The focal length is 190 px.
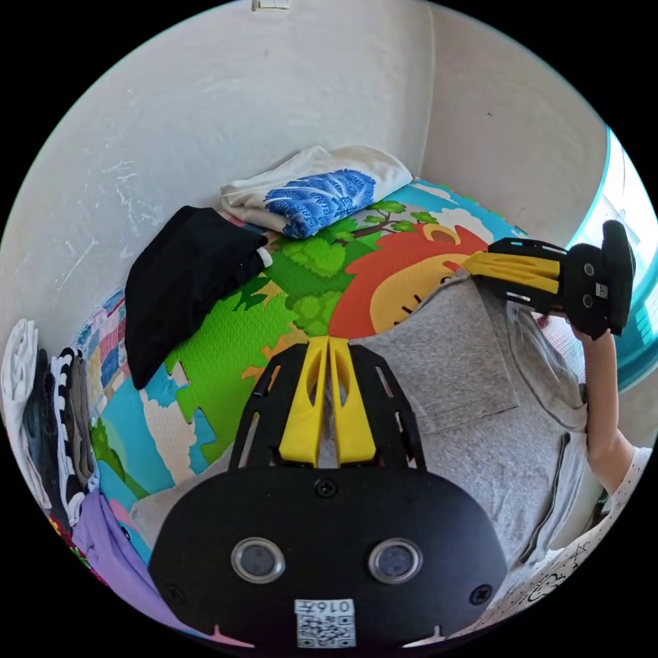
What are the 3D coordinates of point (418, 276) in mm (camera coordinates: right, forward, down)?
(127, 258, -87)

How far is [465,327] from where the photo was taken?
0.203 m

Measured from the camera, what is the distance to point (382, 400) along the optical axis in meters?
0.079

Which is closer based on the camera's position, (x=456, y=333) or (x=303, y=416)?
(x=303, y=416)

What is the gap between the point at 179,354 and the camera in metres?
0.224

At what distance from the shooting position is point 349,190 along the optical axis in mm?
306

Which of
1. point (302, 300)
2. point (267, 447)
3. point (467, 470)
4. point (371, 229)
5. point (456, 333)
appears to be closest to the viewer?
point (267, 447)

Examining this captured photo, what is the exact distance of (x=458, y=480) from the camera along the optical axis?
0.135 meters

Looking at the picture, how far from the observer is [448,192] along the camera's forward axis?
0.398 metres

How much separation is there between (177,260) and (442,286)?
386 millimetres

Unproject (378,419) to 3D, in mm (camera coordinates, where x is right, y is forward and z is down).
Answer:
(19, 72, 33)

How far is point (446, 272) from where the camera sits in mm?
258

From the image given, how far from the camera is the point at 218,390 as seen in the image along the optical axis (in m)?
0.199

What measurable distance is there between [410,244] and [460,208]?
0.253 metres

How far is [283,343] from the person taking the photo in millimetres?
223

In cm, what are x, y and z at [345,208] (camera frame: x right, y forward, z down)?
(2.5, 31.0, -23.4)

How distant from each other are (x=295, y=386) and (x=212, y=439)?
173 mm

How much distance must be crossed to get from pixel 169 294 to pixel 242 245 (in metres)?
0.121

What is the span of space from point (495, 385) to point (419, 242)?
25.6 cm

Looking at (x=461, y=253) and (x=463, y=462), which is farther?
(x=461, y=253)

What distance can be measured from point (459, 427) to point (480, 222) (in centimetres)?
45.4

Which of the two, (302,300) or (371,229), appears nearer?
(302,300)

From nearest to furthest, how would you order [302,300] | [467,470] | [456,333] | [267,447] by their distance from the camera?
[267,447], [467,470], [456,333], [302,300]
